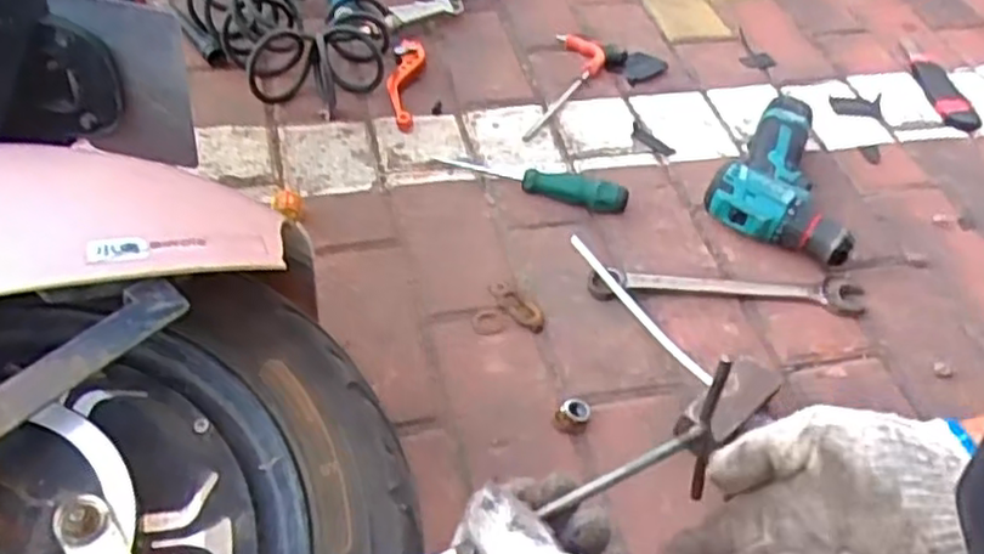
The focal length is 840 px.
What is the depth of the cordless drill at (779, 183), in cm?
84.7
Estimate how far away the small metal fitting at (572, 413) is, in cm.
66.2
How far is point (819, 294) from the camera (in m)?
0.753
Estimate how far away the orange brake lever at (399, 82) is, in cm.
93.1
